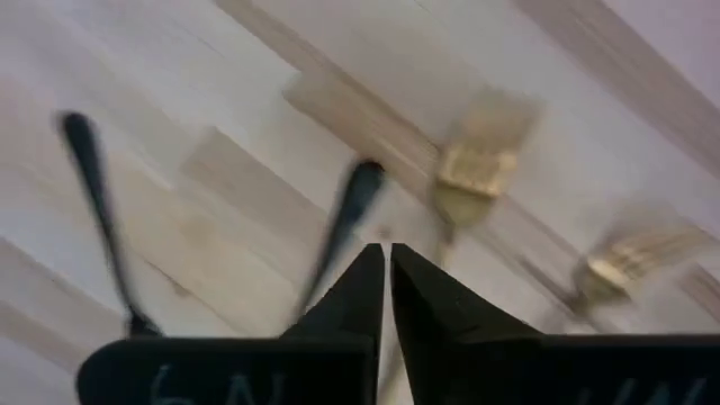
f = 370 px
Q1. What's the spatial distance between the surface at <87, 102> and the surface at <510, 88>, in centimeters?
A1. 19.4

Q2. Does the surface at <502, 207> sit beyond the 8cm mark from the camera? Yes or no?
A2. Yes

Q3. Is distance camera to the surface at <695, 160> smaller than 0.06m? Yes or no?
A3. No

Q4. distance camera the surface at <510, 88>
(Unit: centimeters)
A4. 14.4

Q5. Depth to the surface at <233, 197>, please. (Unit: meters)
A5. 0.181

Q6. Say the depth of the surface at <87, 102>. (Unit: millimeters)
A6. 175

